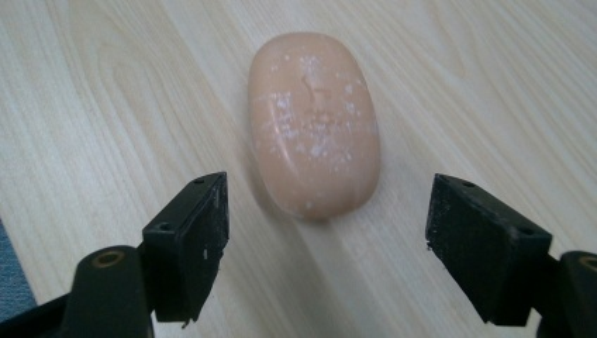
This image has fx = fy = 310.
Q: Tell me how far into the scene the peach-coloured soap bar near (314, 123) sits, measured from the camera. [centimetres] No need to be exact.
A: It's about 13 cm away.
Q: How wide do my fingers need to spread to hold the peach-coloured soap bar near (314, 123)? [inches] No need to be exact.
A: About 2 in.
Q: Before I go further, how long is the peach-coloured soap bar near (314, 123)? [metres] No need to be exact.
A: I'd say 0.09 m.
